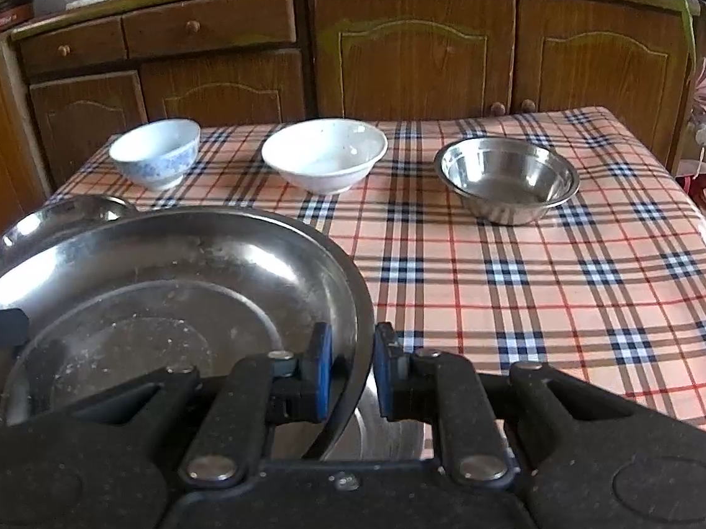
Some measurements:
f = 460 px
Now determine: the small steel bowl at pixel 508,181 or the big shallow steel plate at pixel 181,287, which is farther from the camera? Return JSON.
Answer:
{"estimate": "small steel bowl"}
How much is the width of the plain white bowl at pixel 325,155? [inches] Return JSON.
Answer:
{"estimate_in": 5.8}
